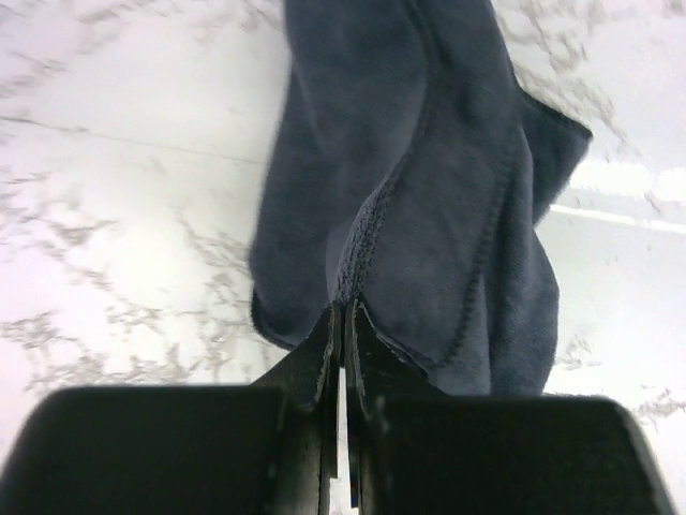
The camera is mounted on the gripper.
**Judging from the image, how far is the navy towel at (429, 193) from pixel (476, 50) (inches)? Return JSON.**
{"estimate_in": 2.7}

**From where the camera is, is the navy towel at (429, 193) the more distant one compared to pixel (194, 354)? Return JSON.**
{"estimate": false}

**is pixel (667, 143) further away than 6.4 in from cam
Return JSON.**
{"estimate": true}

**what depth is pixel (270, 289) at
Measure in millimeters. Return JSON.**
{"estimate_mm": 243}

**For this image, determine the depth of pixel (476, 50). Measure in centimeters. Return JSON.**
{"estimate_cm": 18.4}

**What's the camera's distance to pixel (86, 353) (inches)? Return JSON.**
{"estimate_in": 11.6}

